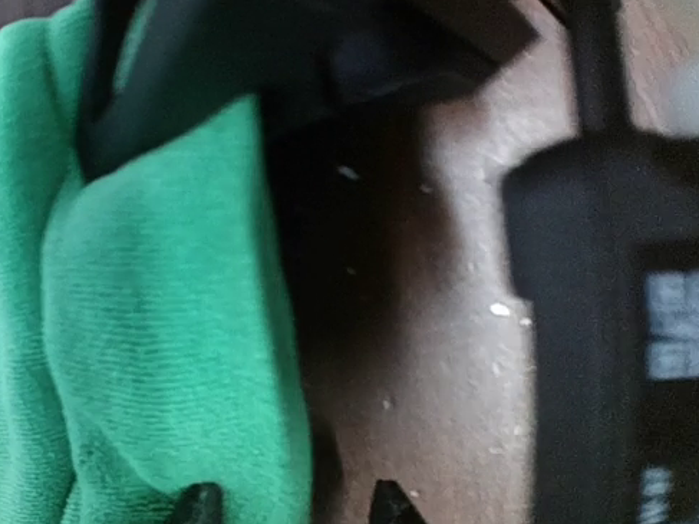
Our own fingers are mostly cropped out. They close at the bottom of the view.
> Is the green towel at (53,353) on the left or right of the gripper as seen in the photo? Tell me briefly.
Left for the green towel at (53,353).
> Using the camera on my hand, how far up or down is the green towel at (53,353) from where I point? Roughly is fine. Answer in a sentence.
Offset is 33 mm up.
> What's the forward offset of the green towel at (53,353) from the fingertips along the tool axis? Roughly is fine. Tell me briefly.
8 mm in the pointing direction.
